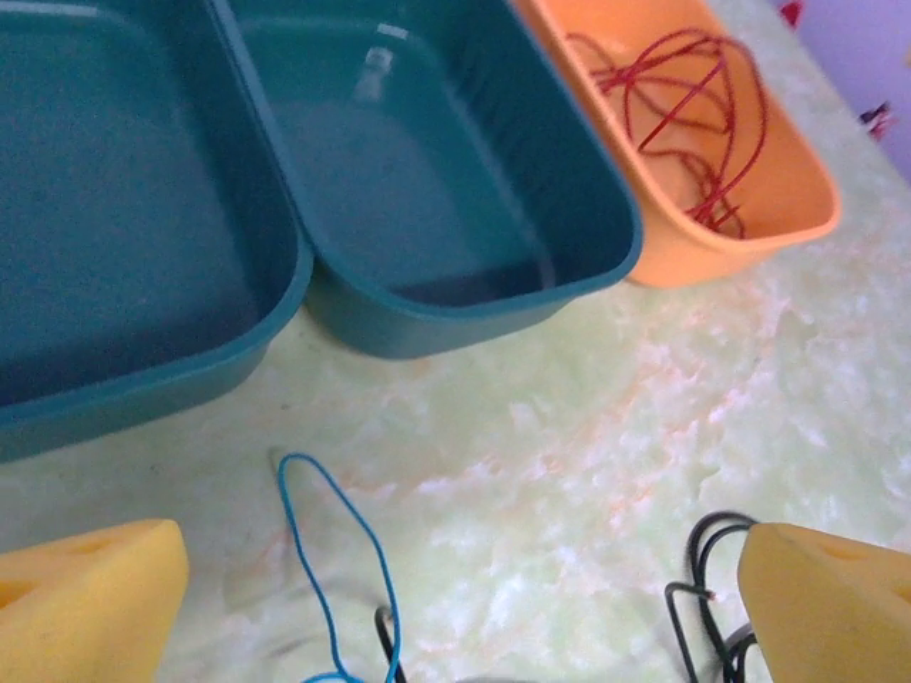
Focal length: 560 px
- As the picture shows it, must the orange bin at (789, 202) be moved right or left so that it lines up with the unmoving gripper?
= left
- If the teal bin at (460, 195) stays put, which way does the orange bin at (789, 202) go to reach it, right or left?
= left
